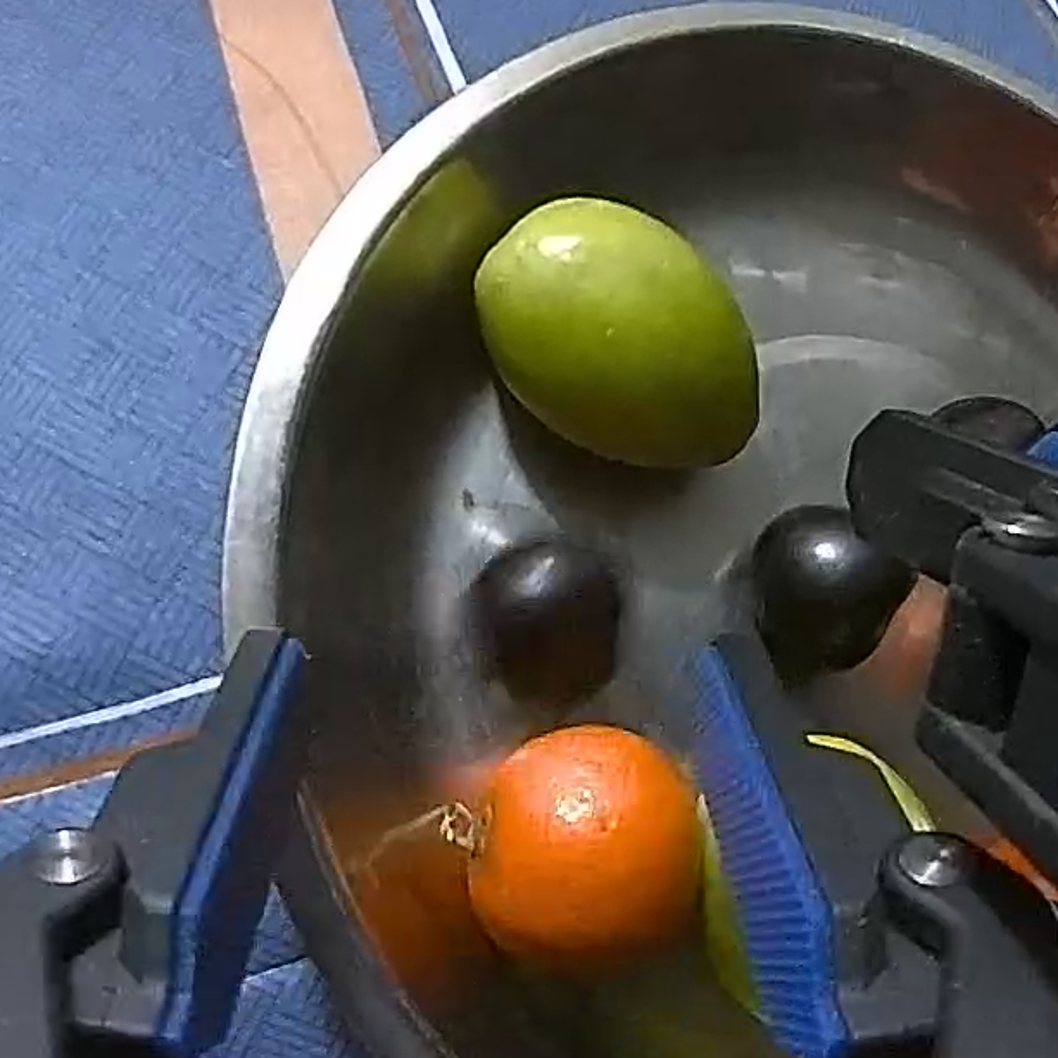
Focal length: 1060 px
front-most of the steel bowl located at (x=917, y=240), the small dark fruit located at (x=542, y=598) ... the small dark fruit
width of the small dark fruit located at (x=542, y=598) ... 25 millimetres
